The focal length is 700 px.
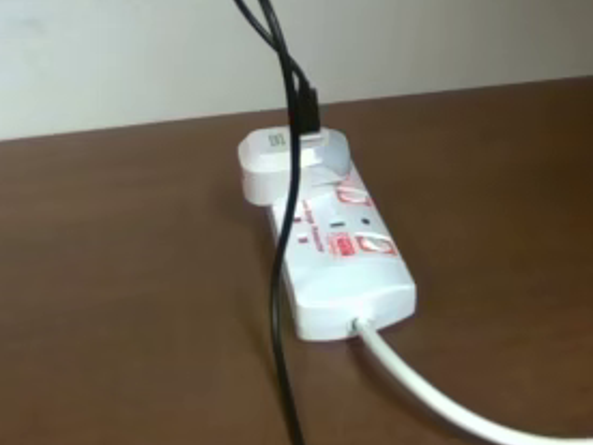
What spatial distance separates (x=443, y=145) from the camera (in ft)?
1.819

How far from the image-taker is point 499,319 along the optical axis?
37.5cm

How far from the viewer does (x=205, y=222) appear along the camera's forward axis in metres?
0.472

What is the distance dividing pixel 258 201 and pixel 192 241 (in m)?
0.054

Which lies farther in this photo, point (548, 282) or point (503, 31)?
point (503, 31)

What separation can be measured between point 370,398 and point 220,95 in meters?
0.358

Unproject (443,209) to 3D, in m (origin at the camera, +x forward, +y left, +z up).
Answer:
(0.471, -0.099, 0.009)

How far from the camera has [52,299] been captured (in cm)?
40.7

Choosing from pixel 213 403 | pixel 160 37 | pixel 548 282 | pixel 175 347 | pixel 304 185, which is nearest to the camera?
pixel 213 403

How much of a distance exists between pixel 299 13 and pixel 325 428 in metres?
0.381

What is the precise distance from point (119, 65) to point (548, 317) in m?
0.398

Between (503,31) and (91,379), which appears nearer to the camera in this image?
(91,379)

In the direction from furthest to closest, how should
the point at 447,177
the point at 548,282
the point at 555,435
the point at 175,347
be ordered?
the point at 447,177 → the point at 548,282 → the point at 175,347 → the point at 555,435

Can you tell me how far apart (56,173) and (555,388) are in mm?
390

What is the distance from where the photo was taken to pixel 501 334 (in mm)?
365

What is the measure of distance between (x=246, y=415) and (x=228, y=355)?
0.042 metres

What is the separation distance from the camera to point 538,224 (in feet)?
1.479

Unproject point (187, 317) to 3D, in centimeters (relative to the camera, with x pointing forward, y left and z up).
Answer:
(38.8, 6.0, -5.2)

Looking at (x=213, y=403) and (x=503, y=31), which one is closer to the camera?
(x=213, y=403)

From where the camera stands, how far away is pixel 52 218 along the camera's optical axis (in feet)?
1.587

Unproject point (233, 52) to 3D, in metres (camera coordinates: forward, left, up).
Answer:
(0.596, 0.055, 0.147)

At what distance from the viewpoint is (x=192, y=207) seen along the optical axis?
1.605 feet

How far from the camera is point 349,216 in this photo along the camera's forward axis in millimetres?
418
